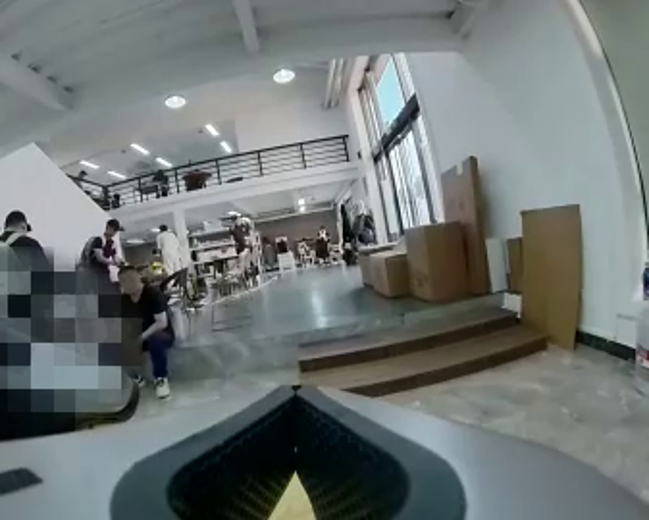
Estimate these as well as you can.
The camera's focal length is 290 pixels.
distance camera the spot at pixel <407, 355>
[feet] Approximately 6.6 ft
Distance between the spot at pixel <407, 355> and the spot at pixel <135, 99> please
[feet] Approximately 9.6 ft
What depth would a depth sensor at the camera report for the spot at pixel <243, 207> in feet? Approximately 15.2 ft
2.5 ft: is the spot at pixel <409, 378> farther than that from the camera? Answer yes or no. Yes
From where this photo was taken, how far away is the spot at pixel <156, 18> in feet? Approximately 4.7 ft
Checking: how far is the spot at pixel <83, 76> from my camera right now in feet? Approximately 5.5 ft
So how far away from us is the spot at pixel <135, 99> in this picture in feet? Approximately 6.3 ft
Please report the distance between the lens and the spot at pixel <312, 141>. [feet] Approximately 14.7 ft
